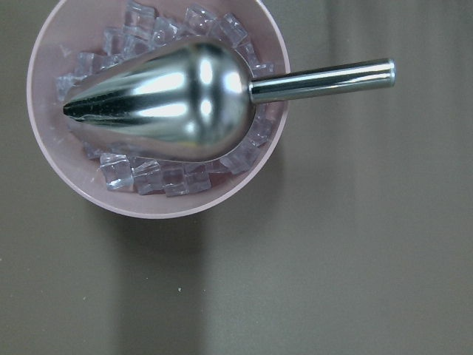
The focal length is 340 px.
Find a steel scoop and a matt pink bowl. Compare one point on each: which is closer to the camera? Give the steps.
Steel scoop: pixel (178, 103), depth ≈ 24.3 cm
Matt pink bowl: pixel (72, 29), depth ≈ 27.8 cm
Depths: 24.3 < 27.8
Answer: steel scoop
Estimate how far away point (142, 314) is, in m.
0.350
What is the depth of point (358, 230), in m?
0.345
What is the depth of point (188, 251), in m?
0.350
